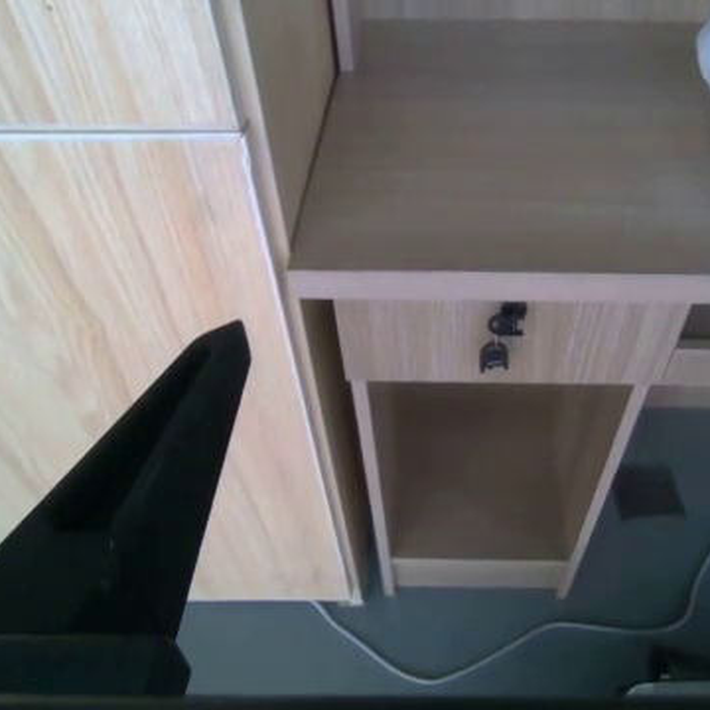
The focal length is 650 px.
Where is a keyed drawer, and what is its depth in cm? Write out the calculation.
Position in the image: (413, 342)
Endpoints: (341, 340), (673, 344)
Apparent size = √((673 - 341)² + (344 - 340)²) = 332 px
Physical size ≈ 28.8 cm
Distance = focal length · physical size / apparent size = 650 · 28.8 / 332 = 56.4 cm
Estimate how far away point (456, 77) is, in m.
0.676
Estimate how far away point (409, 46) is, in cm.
71.9
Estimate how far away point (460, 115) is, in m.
0.629
